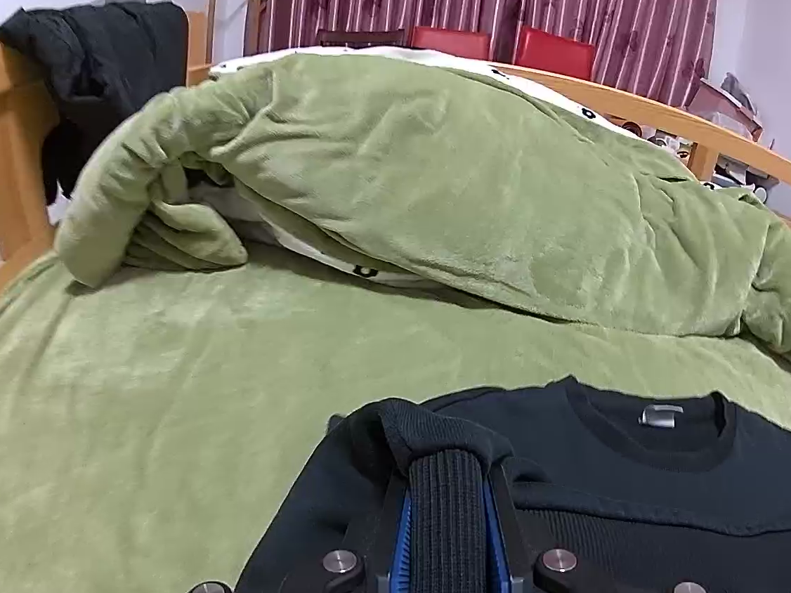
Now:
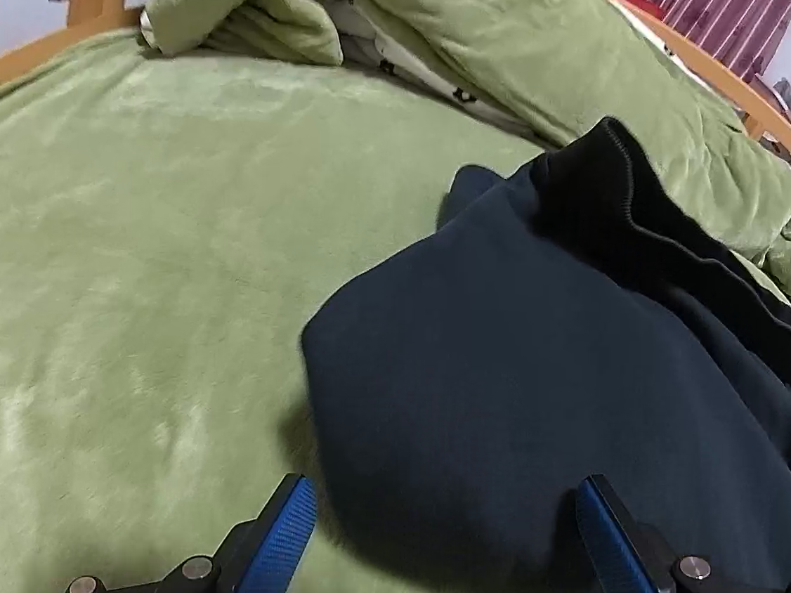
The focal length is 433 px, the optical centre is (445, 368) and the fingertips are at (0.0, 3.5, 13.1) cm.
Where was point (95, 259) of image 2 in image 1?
[59, 577]
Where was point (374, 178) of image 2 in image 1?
[259, 443]
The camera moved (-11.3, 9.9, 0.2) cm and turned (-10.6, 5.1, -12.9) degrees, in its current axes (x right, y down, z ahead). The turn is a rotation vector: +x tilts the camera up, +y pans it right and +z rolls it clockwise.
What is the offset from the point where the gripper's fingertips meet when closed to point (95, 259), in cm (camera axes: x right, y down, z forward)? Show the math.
In image 1: (59, 577)
Lens distortion: too large to triangulate
Estimated depth: about 15.8 cm
Right of the camera: about -17.4 cm
Down from the camera: about -5.4 cm
Offset = (right, down, depth) - fingertips = (-17.4, -5.4, 15.8) - (0.0, 3.5, 13.1) = (-17.4, -8.9, 2.7) cm
Would the fingertips close on that exact spot? no
